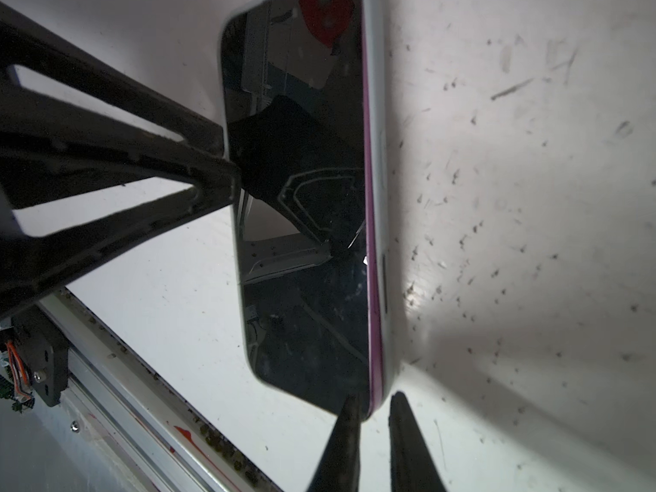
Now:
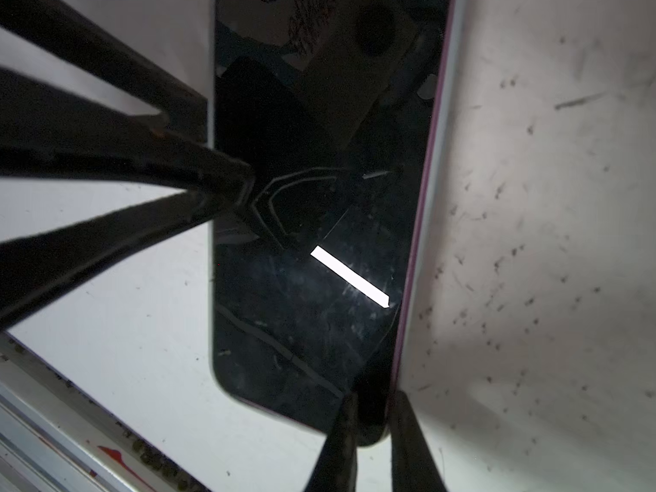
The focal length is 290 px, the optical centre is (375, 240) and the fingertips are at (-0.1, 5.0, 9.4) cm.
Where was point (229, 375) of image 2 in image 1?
[258, 363]
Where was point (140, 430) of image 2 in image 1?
[204, 413]
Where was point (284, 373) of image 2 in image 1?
[293, 357]
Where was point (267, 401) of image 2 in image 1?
[286, 385]
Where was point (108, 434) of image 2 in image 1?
[182, 417]
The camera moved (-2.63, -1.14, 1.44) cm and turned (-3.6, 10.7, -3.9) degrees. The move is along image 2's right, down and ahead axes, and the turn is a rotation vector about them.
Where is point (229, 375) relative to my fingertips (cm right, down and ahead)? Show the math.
Match in image 1: (258, 363)
Lens distortion: small
Corrected for the turn = (258, 363) rotated by (3.6, -10.7, 3.9) degrees = (185, 343)
Disparity in x = 185 - 229 = -44 px
Pixels from centre = 185 - 375 = -190 px
Depth = (focal length * move right - pixels from centre * move ahead) / disparity = (290 * (-2.63) - (-190) * 1.44) / (-44) = (-762.7 - (-273.6)) / (-44) = -489.1 / (-44) = 11.1 cm
Right of the camera: about -5.6 cm
Down from the camera: about 4.8 cm
From the fingertips = (right, down, depth) - fingertips = (-5.6, 4.8, 11.1) - (-0.1, 5.0, 9.4) = (-5.5, -0.2, 1.7) cm
Would the fingertips close on that exact spot? no
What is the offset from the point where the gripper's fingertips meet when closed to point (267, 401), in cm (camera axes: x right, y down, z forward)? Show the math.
Match in image 1: (286, 385)
Lens distortion: small
Corrected for the turn = (286, 385) rotated by (3.6, -10.7, 3.9) degrees = (216, 365)
Disparity in x = 216 - 267 = -51 px
Pixels from centre = 216 - 375 = -159 px
Depth = (focal length * move right - pixels from centre * move ahead) / disparity = (290 * (-2.63) - (-159) * 1.44) / (-51) = (-762.7 - (-228.96)) / (-51) = -533.74 / (-51) = 10.5 cm
Right of the camera: about -3.9 cm
Down from the camera: about 5.5 cm
From the fingertips = (right, down, depth) - fingertips = (-3.9, 5.5, 10.5) - (-0.1, 5.0, 9.4) = (-3.8, 0.5, 1.1) cm
Would the fingertips close on that exact spot? maybe
